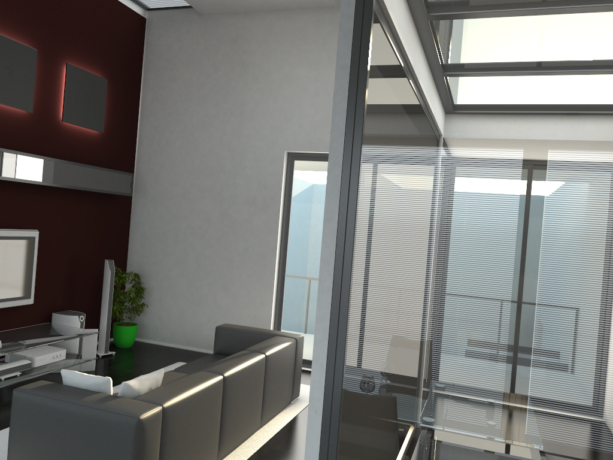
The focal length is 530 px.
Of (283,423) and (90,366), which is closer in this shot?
(283,423)

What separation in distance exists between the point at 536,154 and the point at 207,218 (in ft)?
19.2

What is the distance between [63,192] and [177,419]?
4.01m

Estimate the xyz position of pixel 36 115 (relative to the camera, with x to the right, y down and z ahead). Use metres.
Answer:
(-2.96, -1.25, 5.81)

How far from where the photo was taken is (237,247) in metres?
6.92

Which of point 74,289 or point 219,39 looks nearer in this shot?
point 74,289

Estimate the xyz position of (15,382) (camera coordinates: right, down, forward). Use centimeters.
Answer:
(-266, 139, 485)

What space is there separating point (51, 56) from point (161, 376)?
4259 millimetres

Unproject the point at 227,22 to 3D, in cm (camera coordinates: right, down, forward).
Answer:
(-105, -275, 704)

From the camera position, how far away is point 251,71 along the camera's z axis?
6.91 metres

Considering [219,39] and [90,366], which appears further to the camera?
[219,39]

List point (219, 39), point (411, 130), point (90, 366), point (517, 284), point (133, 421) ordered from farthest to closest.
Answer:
point (219, 39) → point (90, 366) → point (133, 421) → point (411, 130) → point (517, 284)

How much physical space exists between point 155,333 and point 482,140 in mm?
6472

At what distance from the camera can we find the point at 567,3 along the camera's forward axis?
5.11 feet

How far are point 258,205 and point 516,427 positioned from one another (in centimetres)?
547

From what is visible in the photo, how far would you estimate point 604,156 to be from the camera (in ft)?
4.98

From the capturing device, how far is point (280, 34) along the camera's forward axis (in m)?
6.79

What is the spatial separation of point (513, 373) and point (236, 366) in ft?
9.07

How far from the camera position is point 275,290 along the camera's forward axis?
678cm

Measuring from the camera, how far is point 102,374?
5745mm

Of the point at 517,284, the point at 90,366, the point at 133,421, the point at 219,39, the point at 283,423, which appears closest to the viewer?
the point at 517,284

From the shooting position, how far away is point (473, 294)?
163 cm

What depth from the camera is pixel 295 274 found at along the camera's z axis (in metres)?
6.76
